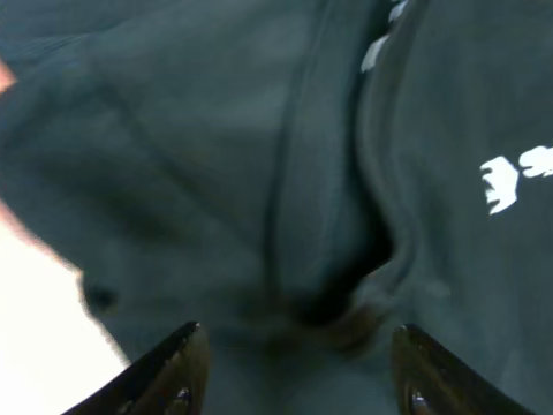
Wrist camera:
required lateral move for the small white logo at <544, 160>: right
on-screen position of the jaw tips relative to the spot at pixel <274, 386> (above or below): above
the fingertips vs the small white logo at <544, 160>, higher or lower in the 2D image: lower
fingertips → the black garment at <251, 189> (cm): 5.9
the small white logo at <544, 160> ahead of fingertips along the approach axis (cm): 8.6
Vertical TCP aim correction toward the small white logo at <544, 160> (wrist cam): up
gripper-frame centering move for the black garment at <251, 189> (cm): 1.7 left, 2.1 up
